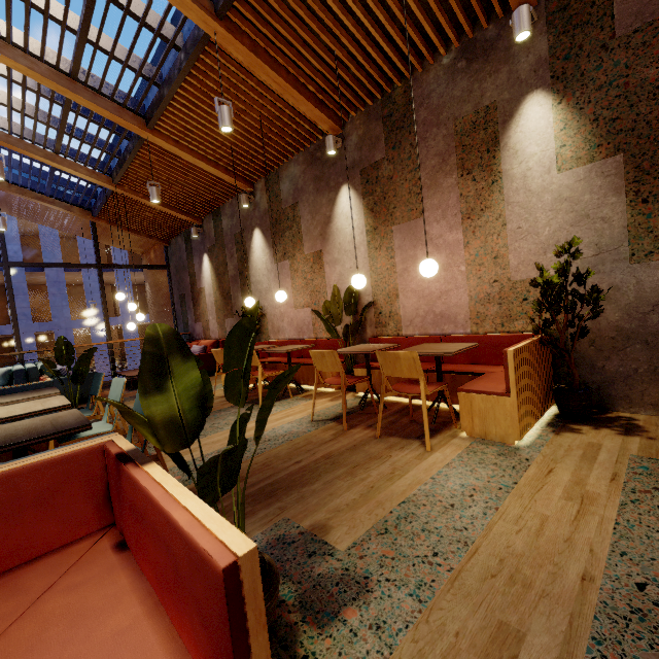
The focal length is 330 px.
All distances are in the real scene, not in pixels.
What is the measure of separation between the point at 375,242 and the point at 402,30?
2503 millimetres

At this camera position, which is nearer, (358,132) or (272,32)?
(272,32)

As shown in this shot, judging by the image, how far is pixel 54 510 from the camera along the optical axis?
4.29ft

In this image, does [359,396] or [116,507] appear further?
[359,396]

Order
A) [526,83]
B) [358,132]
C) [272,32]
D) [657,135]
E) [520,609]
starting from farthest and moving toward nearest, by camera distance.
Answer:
[358,132]
[272,32]
[526,83]
[657,135]
[520,609]

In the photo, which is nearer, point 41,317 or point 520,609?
point 520,609

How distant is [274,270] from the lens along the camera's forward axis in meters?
6.95

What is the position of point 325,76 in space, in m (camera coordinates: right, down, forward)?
(-0.05, -3.56, 4.64)

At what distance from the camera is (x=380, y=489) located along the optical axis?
2293 millimetres

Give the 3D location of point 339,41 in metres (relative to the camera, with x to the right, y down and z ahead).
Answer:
(0.12, -3.62, 4.15)

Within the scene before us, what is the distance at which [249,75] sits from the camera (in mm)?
4609

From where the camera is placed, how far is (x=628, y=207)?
2.99 metres

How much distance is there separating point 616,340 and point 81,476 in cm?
420

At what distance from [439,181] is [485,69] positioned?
120cm

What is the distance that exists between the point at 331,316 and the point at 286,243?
2073 millimetres

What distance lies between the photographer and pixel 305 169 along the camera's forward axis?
5941 millimetres

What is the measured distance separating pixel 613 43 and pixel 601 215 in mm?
1483

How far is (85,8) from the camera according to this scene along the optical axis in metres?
3.98

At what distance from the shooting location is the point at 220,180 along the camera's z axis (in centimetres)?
713

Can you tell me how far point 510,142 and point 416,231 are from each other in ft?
4.56

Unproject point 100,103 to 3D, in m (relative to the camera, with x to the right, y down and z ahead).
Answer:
(-3.66, -3.61, 5.26)

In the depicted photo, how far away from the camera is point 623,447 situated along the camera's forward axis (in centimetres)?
251

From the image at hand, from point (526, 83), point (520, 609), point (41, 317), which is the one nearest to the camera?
point (520, 609)
